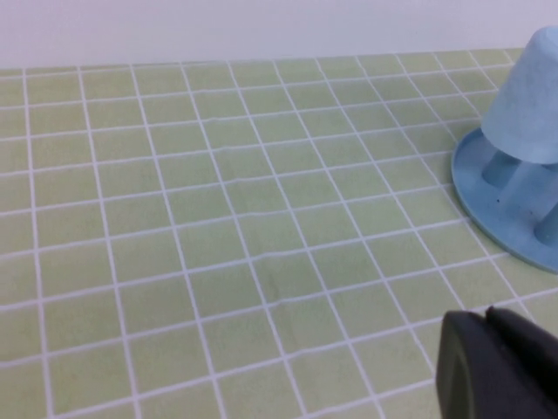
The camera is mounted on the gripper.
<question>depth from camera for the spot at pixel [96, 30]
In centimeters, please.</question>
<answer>49.7 centimetres</answer>
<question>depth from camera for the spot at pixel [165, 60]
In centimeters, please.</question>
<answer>54.0 centimetres</answer>
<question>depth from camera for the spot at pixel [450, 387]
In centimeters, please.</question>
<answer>10.7 centimetres</answer>
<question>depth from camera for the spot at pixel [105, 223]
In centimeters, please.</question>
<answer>40.9 centimetres</answer>
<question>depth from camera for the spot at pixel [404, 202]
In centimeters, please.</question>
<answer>45.9 centimetres</answer>
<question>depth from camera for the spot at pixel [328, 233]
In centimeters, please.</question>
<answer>42.6 centimetres</answer>
